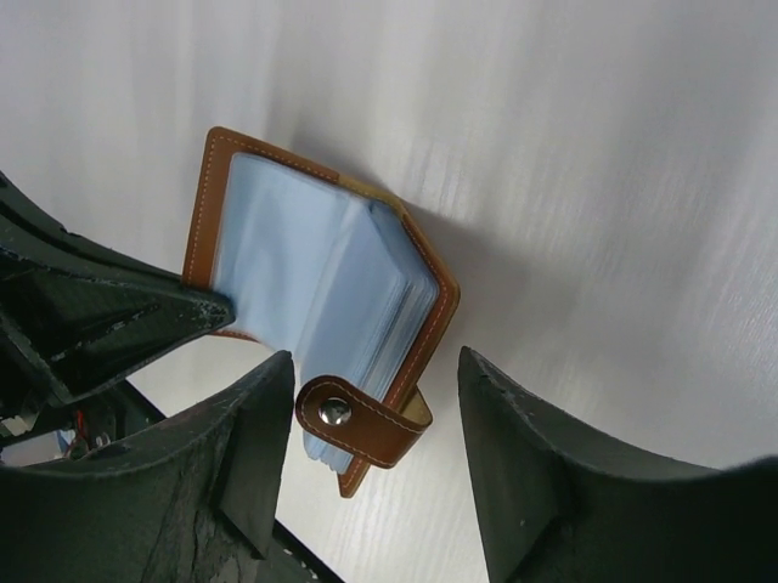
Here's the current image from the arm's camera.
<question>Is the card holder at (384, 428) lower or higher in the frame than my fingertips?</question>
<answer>Lower.</answer>
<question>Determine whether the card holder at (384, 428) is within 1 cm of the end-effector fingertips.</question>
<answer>No.</answer>
